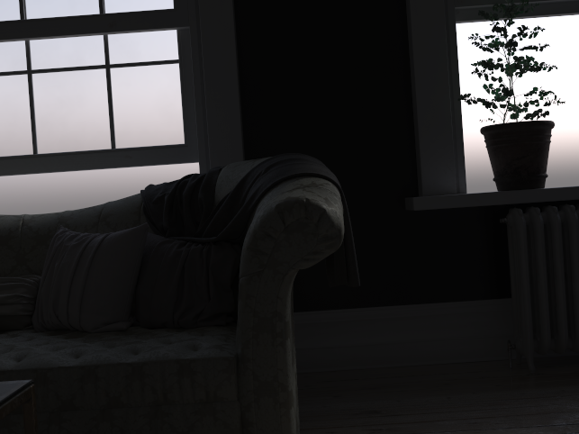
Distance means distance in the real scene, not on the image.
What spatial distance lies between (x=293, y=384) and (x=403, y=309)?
1.70 metres

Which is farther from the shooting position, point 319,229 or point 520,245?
point 520,245

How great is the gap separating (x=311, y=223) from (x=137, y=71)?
2045mm

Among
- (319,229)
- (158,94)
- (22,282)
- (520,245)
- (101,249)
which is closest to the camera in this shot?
(319,229)

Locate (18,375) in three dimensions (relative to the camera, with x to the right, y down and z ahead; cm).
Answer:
(-93, 54, 273)

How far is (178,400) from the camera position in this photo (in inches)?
107

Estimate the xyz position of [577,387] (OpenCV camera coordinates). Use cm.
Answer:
(131, 77, 364)

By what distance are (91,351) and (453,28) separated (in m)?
2.57

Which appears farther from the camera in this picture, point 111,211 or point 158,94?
point 158,94

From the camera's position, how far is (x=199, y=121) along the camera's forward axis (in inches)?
167

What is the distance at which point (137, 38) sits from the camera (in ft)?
14.2

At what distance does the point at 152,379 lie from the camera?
2708 mm

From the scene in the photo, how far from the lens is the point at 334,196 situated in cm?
287

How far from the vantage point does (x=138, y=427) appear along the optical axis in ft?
8.87

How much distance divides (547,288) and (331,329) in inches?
45.4

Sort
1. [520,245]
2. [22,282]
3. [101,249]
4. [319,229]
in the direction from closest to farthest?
[319,229], [101,249], [22,282], [520,245]

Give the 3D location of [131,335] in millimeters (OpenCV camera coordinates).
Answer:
(-612, 460, 3096)

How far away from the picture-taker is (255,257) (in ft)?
8.87

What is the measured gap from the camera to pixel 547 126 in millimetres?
4042

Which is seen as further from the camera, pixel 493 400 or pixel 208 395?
pixel 493 400

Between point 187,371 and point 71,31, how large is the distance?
2304 millimetres

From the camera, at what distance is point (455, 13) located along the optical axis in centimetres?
424

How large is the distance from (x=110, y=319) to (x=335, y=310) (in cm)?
149
